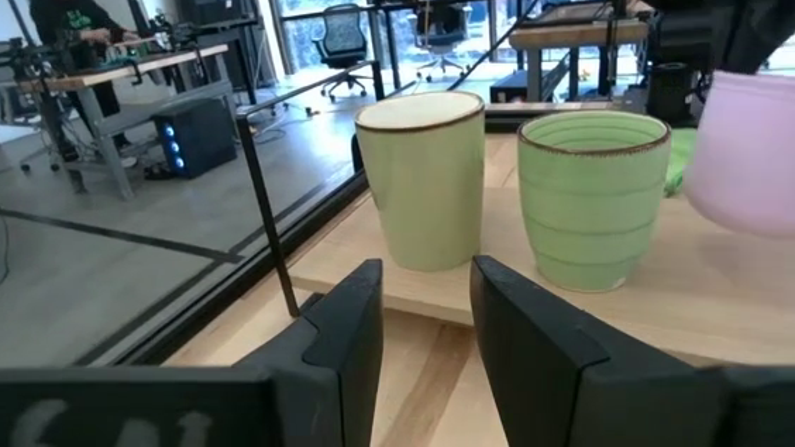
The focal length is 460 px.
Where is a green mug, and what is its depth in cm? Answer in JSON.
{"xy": [592, 215], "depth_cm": 26.7}
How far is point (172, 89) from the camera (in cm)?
355.2
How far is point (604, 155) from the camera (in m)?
0.249
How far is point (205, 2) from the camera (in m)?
3.741
